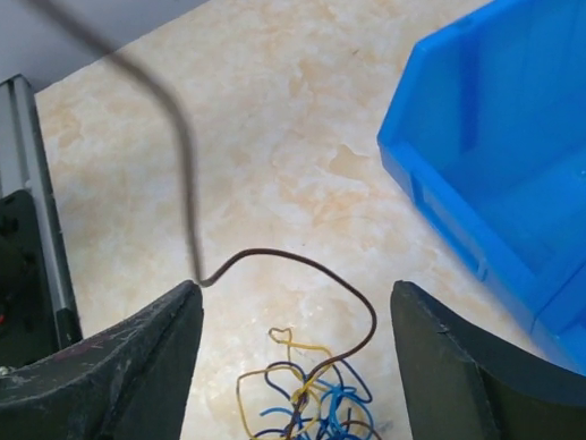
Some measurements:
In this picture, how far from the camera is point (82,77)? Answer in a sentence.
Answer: The estimated depth of point (82,77) from the camera is 573 millimeters.
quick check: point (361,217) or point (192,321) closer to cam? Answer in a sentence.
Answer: Looking at point (361,217) and point (192,321), what sits nearer the lens is point (192,321).
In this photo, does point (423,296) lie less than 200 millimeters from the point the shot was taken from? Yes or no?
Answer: yes
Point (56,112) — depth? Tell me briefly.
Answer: Judging by eye, point (56,112) is 549 millimeters from the camera.
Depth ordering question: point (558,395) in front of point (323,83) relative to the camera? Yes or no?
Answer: yes
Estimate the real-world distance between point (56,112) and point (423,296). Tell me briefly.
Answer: Going straight from point (56,112) to point (423,296) covers 535 millimeters.
